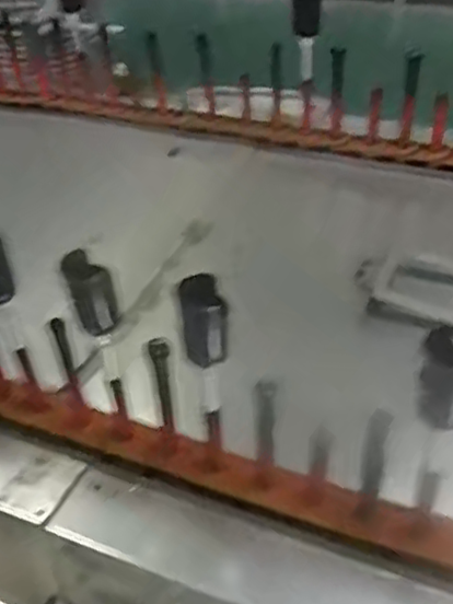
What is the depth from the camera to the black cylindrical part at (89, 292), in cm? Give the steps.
Opposite edges: (77, 249), (107, 334)
True size parallel to the image plane ≈ 7.8 cm
Size in the image = √((107 − 77)² + (334 − 249)²) = 90 px
Focal length ≈ 710 px
Depth = focal length × true size ÷ size in the image = 710 × 7.8 ÷ 90 = 61.5 cm
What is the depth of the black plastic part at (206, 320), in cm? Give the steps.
Opposite edges: (199, 273), (210, 366)
True size parallel to the image plane ≈ 7.5 cm
Size in the image = √((210 − 199)² + (366 − 273)²) = 94 px
Depth = focal length × true size ÷ size in the image = 710 × 7.5 ÷ 94 = 56.6 cm
